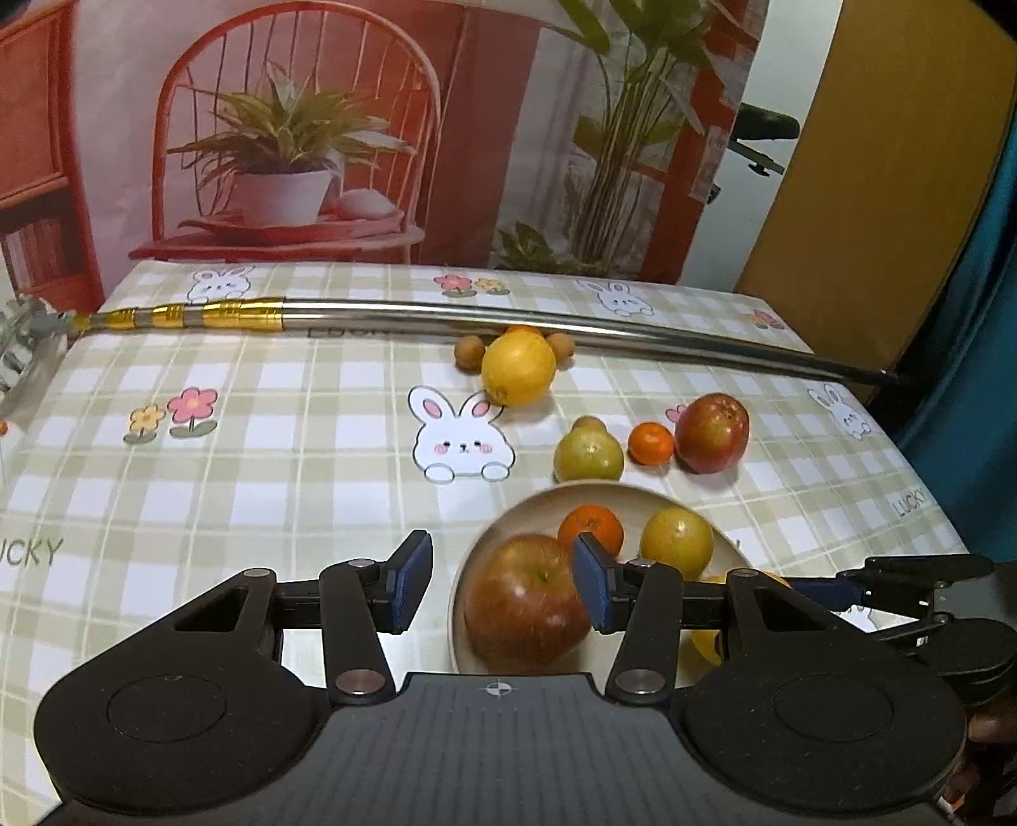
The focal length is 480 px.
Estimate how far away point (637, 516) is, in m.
0.297
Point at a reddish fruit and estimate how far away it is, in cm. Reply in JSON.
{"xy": [711, 431], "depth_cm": 32.9}
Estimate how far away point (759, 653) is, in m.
0.061
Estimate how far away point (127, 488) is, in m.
0.242
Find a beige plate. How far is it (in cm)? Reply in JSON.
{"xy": [538, 514], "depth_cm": 28.1}
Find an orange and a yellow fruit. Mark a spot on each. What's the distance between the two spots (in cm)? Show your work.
Orange: pixel (651, 443), depth ≈ 34.0 cm
Yellow fruit: pixel (517, 368), depth ≈ 34.2 cm
Difference in the image plane ≈ 11.4 cm
Depth difference = 34.2 - 34.0 = 0.2 cm
Total distance = sqrt(difference in the image plane^2 + depth difference^2) = sqrt(11.4^2 + 0.2^2) = 11.4 cm
